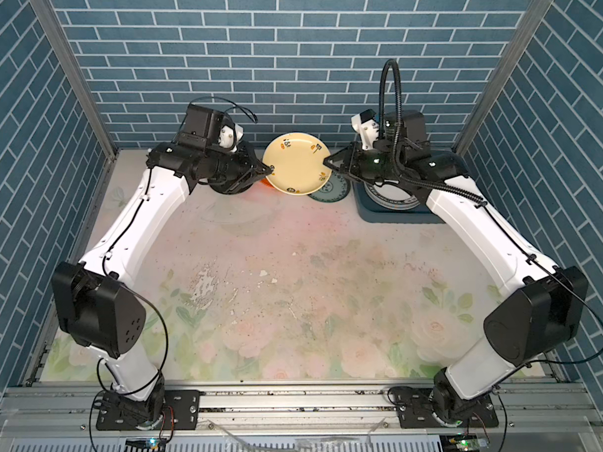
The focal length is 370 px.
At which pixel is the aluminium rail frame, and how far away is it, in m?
(567, 432), 0.728 m
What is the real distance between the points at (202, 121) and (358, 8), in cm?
55.8
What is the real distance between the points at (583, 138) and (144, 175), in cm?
89.3
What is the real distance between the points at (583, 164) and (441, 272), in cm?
39.7
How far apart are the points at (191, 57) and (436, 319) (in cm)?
93.3
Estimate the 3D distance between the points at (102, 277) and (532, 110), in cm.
104.9
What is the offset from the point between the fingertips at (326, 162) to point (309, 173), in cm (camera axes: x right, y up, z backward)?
-3.7, -2.4, 0.0
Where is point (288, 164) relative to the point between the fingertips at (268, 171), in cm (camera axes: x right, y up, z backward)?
4.4, 1.6, -0.8
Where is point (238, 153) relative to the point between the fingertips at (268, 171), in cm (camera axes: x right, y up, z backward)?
-5.8, 3.2, 7.7
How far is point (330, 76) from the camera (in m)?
1.067
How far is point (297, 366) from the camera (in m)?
0.812
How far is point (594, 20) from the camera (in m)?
0.757
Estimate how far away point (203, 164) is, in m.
0.606
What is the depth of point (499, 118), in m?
1.078
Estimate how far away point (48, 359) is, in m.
0.824
